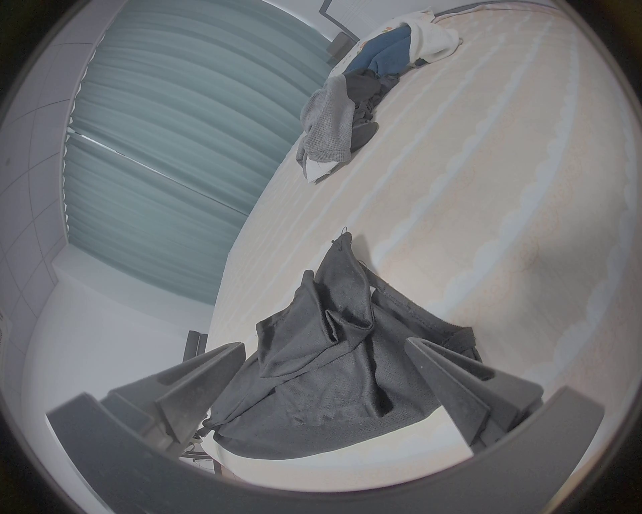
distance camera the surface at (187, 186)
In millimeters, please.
The distance between the lens and the surface at (187, 186) is 1289 mm.

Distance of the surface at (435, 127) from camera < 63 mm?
no

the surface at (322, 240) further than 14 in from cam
no

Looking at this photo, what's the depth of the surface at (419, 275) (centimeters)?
From the viewpoint of this photo, the surface at (419, 275) is 12.6 cm away.

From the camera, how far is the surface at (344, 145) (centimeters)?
In this image, the depth of the surface at (344, 145) is roughly 26.1 cm.

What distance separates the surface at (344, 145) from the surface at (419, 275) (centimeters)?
Straight-line distance, the surface at (344, 145) to the surface at (419, 275): 24.6 cm.

